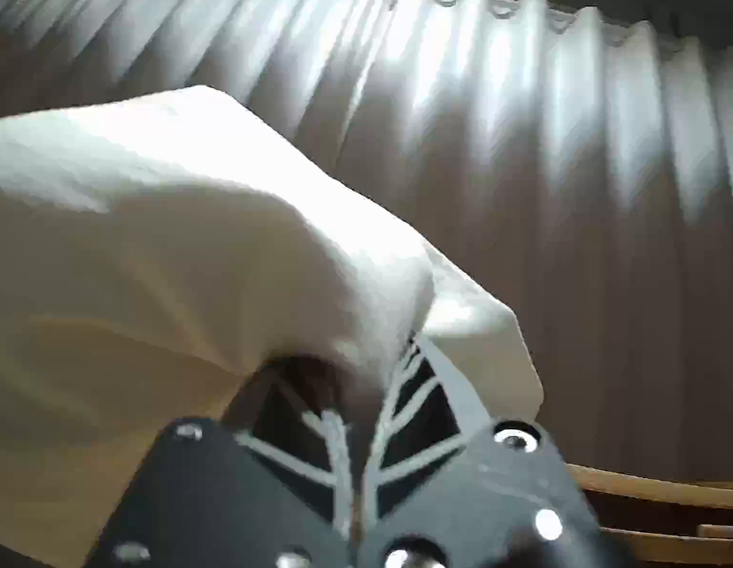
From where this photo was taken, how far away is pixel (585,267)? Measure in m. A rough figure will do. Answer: Looks like 1.31 m.
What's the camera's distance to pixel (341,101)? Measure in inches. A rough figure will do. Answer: 57 in from the camera.
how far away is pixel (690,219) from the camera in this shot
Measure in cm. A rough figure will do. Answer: 137 cm.
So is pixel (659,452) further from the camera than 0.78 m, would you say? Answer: Yes.
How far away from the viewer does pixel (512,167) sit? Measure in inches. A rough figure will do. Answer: The depth is 57 in.
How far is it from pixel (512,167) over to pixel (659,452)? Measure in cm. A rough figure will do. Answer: Around 89 cm, point to point.
